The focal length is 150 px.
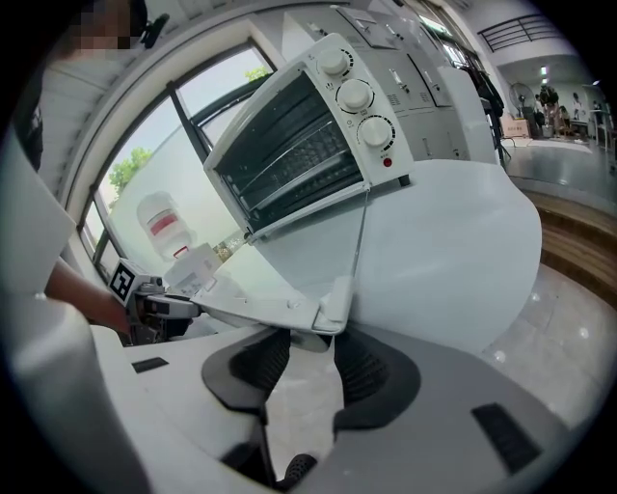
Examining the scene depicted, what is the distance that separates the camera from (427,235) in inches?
4.03

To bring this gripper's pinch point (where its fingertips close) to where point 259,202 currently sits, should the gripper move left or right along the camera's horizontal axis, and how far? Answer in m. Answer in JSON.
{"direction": "left", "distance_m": 0.131}

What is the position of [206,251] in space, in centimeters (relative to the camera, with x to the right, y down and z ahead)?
(-74.9, 2.7, 91.5)

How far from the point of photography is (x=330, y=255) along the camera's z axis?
149mm

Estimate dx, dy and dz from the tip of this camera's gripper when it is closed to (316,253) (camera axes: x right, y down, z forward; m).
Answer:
(0.012, -0.047, 0.053)

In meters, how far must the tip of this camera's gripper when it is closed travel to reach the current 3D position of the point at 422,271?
0.090

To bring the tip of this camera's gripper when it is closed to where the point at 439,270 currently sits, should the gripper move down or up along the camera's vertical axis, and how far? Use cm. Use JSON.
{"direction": "up", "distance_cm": 3.9}

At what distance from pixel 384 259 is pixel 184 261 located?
104.7 cm

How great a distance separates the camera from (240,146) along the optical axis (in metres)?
0.289

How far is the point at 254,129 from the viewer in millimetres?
254

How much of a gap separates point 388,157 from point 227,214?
142.3cm

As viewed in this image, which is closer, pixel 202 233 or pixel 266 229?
pixel 266 229

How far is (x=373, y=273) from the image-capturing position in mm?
111

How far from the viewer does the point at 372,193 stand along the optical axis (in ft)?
0.842

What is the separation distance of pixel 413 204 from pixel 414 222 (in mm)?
47

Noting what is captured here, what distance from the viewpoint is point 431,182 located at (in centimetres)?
17.8

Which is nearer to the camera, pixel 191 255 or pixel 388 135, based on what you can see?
pixel 388 135

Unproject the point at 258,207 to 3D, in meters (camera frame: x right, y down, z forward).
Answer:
(-0.145, -0.108, 0.379)

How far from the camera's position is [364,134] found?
6.49 inches

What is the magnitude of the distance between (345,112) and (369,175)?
0.331ft

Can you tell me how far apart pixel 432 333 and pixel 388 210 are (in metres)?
0.156

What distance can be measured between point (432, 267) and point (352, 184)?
8.07 inches

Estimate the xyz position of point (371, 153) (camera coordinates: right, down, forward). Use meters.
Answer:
(0.087, -0.136, 0.184)

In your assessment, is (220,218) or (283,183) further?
(220,218)

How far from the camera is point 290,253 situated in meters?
0.196

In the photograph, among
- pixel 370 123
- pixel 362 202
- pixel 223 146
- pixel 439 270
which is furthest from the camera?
pixel 223 146

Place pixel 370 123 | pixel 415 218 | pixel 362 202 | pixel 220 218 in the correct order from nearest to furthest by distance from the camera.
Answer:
1. pixel 415 218
2. pixel 370 123
3. pixel 362 202
4. pixel 220 218
